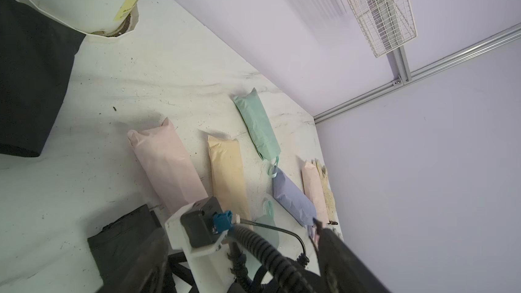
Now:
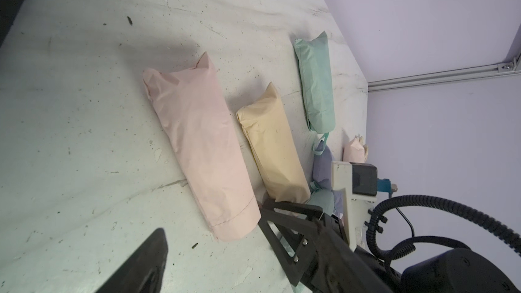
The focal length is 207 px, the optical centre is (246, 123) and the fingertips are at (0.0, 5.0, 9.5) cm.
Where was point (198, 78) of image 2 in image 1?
[162, 131]
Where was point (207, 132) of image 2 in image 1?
[170, 162]
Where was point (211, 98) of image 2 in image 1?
[171, 141]
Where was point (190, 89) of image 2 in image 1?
[157, 138]
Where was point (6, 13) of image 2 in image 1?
[52, 117]
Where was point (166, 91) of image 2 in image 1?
[142, 140]
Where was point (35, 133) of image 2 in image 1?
[64, 180]
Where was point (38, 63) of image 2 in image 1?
[65, 141]
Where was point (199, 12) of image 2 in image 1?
[158, 95]
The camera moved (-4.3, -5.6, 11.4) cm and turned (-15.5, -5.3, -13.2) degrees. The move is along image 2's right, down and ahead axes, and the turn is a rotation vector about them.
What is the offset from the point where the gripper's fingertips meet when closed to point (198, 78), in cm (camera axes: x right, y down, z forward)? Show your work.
In image 1: (162, 131)
Lens distortion: small, but non-square pixels can throw off triangulation
Estimated depth: about 18.1 cm
Right of the camera: about -4.2 cm
Down from the camera: about -3.7 cm
From the fingertips = (right, down, depth) - fingertips = (-4.2, -3.7, 18.1) - (0.0, 5.0, 9.5) = (-4.2, -8.7, 8.6) cm
Between the fingers? no
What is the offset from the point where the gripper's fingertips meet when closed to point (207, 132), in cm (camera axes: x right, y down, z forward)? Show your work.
In image 1: (170, 162)
Lens distortion: small
With the camera's turn undone = (170, 162) rotated by (15.5, 5.3, 13.2) degrees = (191, 90)
Shift in y = 90 - 132 = -42 px
Pixels from centre = 90 - 123 = -33 px
Depth = (focal length * move down - pixels from centre * move ahead) / shift = (207 * (-5.6) - (-33) * 11.4) / (-42) = (-1159.2 - (-376.2)) / (-42) = -783 / (-42) = 18.6 cm
Right of the camera = (x - centre x) * depth / focal length = (207 - 246) * 18.6 / 207 = -3.5 cm
Down from the camera = (y - centre y) * depth / focal length = (132 - 123) * 18.6 / 207 = 0.8 cm
From the fingertips = (right, down, depth) - fingertips = (-3.5, 0.8, 18.6) - (0.0, 5.0, 9.5) = (-3.5, -4.2, 9.1) cm
Between the fingers? no
